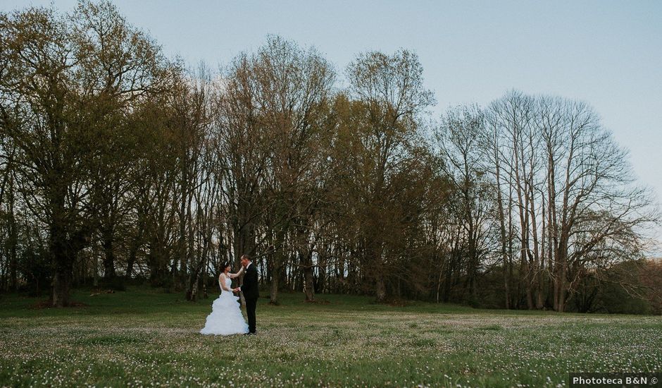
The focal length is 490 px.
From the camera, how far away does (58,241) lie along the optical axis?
114 feet

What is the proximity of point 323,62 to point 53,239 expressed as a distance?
90.6 ft

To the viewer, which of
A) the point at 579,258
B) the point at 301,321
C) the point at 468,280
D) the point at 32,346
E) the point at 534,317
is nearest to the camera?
the point at 32,346

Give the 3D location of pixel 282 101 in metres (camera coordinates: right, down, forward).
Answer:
(-4.27, -8.07, 43.12)

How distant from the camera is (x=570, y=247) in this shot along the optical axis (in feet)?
173

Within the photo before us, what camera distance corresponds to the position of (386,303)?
5209 cm

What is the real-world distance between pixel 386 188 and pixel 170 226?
21840 mm

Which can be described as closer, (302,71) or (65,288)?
(65,288)

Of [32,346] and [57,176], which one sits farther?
[57,176]

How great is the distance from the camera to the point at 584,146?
51.4 metres

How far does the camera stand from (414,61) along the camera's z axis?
5325 cm

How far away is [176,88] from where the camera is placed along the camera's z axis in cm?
4375

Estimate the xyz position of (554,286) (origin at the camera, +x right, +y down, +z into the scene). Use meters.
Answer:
(24.15, 10.00, 53.44)

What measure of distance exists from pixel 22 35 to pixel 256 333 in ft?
99.2

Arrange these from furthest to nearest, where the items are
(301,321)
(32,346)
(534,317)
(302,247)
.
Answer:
(302,247) → (534,317) → (301,321) → (32,346)

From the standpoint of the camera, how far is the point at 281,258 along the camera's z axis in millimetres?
47281

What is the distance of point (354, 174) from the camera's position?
162 feet

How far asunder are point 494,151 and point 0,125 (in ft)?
155

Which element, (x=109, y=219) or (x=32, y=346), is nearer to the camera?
(x=32, y=346)

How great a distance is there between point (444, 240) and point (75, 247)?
43.9m

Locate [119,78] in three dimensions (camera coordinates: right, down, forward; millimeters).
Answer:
(-17992, -9789, 42062)

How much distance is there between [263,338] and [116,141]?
980 inches

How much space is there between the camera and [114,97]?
3866 centimetres
